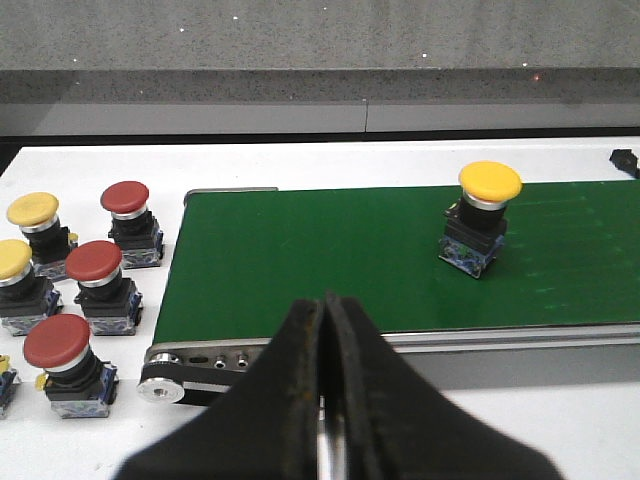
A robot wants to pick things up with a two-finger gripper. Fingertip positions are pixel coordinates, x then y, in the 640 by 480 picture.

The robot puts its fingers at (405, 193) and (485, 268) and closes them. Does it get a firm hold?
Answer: No

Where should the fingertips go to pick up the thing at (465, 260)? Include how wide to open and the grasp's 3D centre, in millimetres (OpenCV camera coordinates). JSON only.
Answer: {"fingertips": [[436, 200], [528, 223]], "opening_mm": 60, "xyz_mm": [107, -4, 330]}

